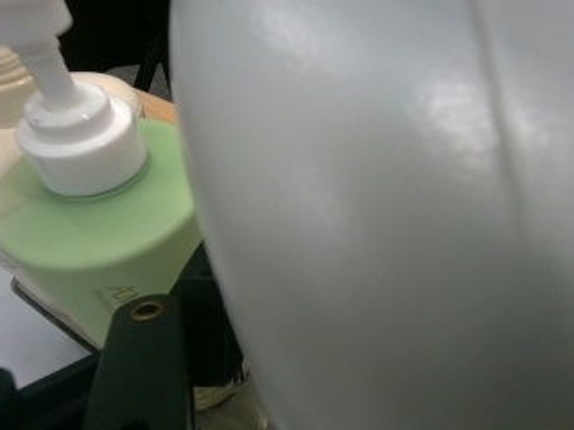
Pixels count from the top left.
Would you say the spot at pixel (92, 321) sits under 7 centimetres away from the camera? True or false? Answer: false
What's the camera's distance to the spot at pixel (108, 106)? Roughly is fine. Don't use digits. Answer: thirteen centimetres
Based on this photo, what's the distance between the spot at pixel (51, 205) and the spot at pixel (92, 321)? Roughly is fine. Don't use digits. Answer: four centimetres
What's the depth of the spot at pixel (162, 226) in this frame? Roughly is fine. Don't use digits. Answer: thirteen centimetres
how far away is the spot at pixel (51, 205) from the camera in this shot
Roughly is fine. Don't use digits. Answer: fourteen centimetres
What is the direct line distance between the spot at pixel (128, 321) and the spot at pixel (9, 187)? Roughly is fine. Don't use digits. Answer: eleven centimetres
